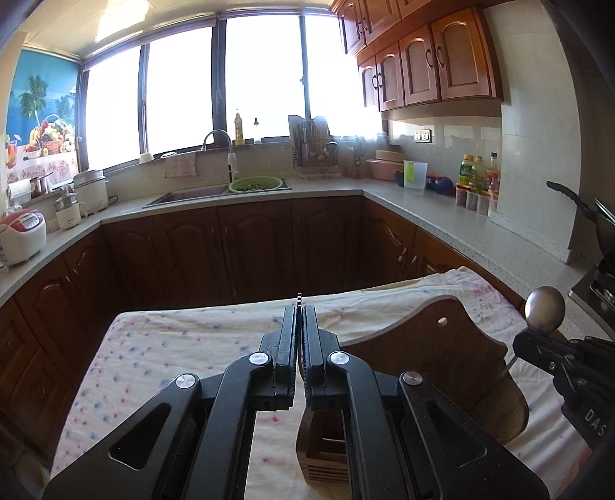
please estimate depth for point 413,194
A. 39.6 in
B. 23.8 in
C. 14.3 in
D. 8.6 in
A

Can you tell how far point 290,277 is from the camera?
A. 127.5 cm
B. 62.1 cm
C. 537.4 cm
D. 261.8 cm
A

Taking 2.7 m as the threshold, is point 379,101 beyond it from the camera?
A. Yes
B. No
B

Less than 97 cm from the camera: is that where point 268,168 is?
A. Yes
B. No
B

